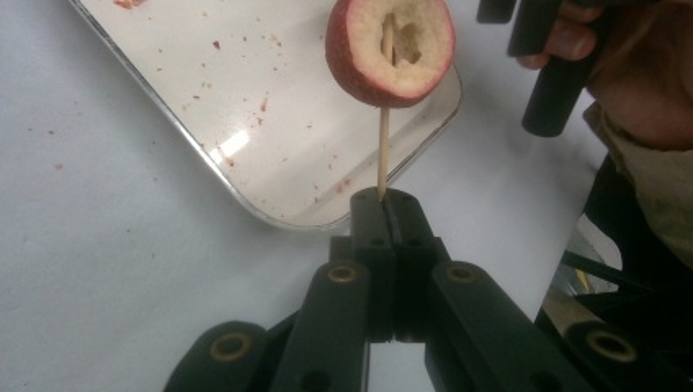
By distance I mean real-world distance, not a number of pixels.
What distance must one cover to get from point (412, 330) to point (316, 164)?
0.087m

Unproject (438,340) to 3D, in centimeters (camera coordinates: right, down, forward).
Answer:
(1.8, 2.8, 6.9)

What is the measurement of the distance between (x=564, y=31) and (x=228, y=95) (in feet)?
0.507

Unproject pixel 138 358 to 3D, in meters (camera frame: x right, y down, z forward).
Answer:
(-0.059, 0.046, 0.100)

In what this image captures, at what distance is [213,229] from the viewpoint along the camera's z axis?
0.122 metres

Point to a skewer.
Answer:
[381,151]

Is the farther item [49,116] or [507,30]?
[507,30]

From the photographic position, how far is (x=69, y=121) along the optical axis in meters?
0.111

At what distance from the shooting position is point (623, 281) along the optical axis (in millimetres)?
1161

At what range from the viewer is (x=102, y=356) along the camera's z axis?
96mm

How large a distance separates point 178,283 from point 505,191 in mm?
186

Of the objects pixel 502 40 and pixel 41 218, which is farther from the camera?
pixel 502 40

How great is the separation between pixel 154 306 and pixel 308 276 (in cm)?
5.2

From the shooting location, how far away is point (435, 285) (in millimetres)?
67

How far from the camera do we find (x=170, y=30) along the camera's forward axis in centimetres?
13.5

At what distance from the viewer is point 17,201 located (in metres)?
0.098

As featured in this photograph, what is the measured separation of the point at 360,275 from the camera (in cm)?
7.0

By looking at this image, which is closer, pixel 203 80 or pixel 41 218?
pixel 41 218
